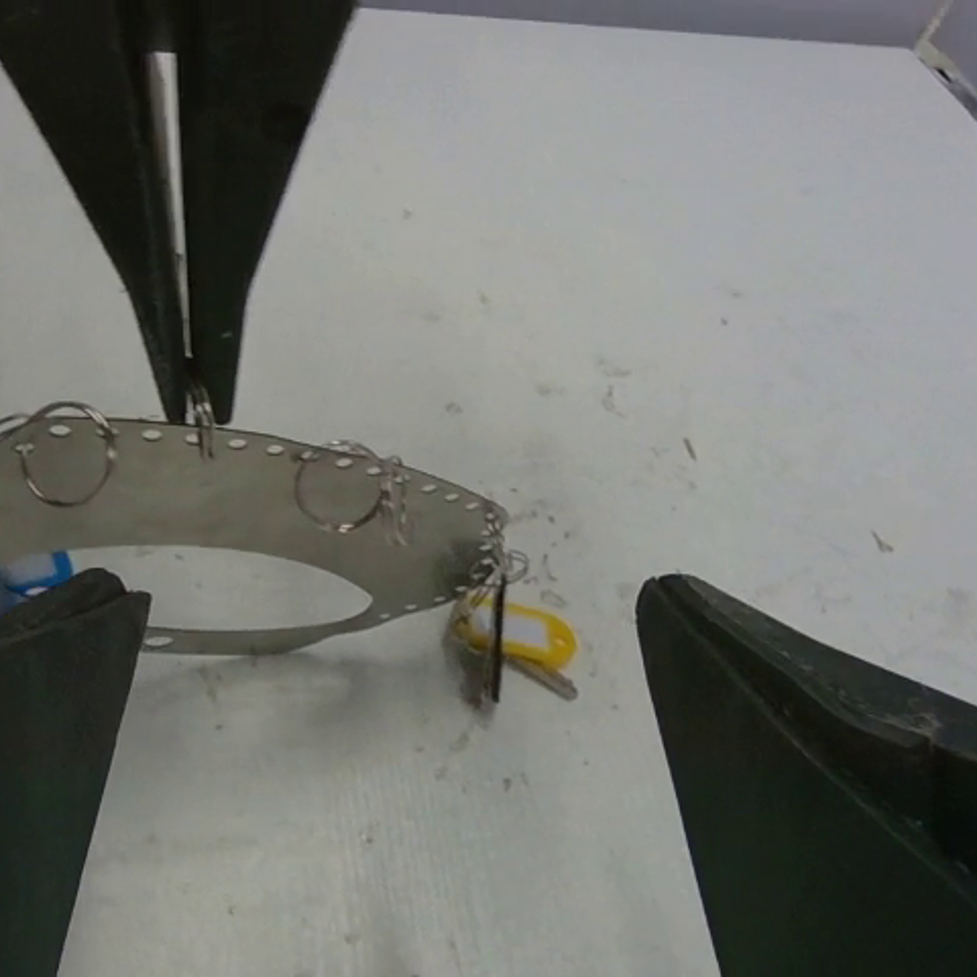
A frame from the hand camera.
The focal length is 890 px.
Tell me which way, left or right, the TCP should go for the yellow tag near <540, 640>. right
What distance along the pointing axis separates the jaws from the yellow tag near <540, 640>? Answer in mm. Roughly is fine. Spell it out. eighty-four millimetres
